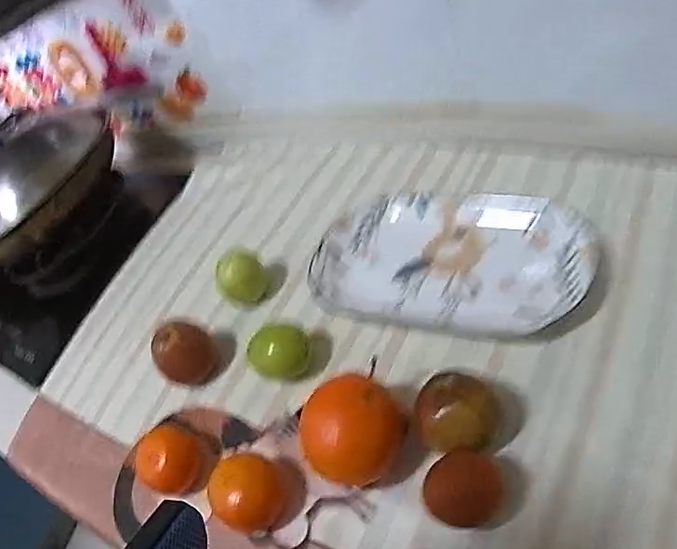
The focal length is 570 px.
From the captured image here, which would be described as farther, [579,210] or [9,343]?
[9,343]

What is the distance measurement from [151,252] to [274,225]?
201mm

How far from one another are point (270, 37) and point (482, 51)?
0.281 meters

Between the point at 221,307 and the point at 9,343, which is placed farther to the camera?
the point at 9,343

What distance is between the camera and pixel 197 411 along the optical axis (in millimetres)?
556

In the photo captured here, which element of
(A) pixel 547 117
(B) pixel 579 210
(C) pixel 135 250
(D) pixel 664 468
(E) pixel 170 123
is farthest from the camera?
(E) pixel 170 123

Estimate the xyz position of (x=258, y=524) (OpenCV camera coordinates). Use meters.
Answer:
(-0.069, 0.194, 0.424)

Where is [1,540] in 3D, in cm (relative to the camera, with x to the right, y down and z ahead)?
(-98.0, 68.2, 128.2)

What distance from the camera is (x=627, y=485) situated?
0.356 metres

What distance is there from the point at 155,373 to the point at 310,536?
28.1cm

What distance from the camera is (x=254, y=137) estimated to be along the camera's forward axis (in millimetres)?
859

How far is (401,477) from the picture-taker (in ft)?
1.414

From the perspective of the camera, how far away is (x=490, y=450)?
41.7 cm

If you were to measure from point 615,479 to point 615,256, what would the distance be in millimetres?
223

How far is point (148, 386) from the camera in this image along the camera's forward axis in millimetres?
607

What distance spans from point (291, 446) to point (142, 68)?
67.9cm

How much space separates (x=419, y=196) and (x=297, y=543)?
366 mm

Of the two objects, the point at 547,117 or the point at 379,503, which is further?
the point at 547,117

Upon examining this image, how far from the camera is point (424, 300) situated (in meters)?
0.534

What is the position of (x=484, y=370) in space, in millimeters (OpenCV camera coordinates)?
(121, 80, 468)

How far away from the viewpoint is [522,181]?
608mm

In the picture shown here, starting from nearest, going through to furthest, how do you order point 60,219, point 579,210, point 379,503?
point 379,503, point 579,210, point 60,219

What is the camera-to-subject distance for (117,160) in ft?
3.500
